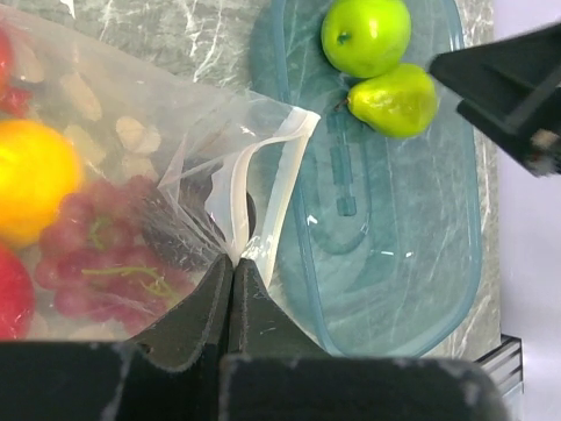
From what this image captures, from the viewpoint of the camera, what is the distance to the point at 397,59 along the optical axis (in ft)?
1.41

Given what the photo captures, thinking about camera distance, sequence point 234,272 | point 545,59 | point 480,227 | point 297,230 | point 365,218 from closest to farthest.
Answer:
1. point 234,272
2. point 545,59
3. point 297,230
4. point 365,218
5. point 480,227

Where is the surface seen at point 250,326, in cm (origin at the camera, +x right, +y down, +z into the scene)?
(-0.6, 2.2, 8.8)

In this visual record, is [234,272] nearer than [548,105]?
Yes

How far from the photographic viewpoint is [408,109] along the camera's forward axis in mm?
449

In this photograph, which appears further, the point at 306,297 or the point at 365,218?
the point at 365,218

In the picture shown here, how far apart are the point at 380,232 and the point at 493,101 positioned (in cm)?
24.8

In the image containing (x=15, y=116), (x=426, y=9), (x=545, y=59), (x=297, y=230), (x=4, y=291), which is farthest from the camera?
(x=426, y=9)

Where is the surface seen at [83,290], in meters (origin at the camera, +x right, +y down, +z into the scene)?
(-0.109, 0.044, 0.244)

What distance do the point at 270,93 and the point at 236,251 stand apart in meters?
0.29

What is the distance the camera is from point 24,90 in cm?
24.8

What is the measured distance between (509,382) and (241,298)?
77.1cm

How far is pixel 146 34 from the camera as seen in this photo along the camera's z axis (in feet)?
1.10

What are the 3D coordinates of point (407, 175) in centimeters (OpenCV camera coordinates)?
(14.9, -4.2, 54.6)

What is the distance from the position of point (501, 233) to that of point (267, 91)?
1.716ft

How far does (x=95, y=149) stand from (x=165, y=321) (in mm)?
214

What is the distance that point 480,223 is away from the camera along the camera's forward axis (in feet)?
2.06

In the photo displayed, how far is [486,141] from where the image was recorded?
67.3cm

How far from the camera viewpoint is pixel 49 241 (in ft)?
0.77

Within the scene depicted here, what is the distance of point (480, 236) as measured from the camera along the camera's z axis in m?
0.62

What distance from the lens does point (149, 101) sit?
1.062 ft

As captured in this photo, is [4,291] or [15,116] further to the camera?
[15,116]
